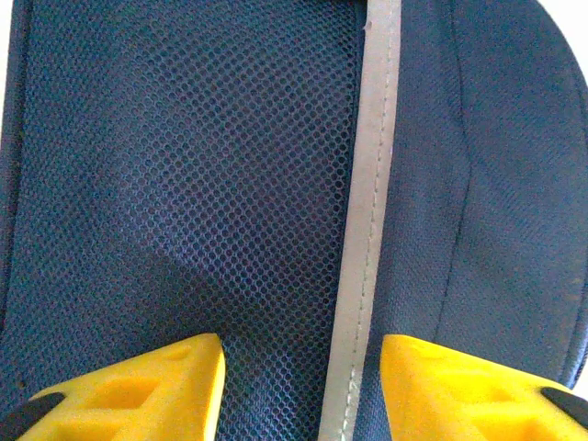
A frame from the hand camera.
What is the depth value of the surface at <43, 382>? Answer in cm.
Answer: roughly 10.1 centimetres
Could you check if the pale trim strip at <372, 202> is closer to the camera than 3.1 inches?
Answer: no
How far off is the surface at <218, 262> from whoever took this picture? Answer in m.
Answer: roughly 0.106 metres
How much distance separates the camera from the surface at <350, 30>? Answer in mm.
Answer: roughly 113 millimetres
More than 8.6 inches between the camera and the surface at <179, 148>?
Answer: no
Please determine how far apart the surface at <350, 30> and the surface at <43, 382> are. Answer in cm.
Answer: roughly 13.8 centimetres
